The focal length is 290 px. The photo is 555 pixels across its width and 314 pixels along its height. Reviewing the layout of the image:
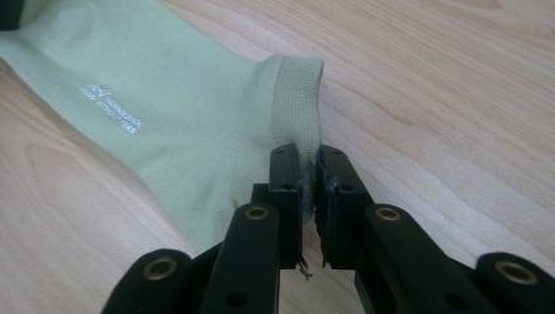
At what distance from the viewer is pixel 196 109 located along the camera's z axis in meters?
0.129

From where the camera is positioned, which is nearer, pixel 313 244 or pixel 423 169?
pixel 313 244

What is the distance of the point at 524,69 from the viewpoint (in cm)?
15.2

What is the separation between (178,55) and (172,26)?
0.075 feet

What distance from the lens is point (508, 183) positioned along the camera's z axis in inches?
5.29

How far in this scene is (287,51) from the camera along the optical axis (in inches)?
6.17

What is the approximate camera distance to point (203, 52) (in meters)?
0.145

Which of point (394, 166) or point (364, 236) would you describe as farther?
point (394, 166)

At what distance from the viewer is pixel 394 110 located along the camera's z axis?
146 mm

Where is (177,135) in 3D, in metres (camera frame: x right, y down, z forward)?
(-0.043, -0.009, 0.123)

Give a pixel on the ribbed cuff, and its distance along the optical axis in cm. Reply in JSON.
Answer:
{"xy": [297, 98], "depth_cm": 10.7}

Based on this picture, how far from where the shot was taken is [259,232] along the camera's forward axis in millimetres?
66

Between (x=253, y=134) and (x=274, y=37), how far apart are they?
74 millimetres

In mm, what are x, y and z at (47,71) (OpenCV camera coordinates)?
(-117, -44, 144)

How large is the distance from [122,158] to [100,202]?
1.10 inches

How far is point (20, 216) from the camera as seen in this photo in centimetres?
13.4

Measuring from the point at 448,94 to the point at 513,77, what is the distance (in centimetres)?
3.8

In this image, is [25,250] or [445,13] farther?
[445,13]
